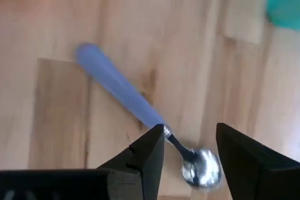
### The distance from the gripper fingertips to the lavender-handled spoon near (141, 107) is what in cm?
5.1

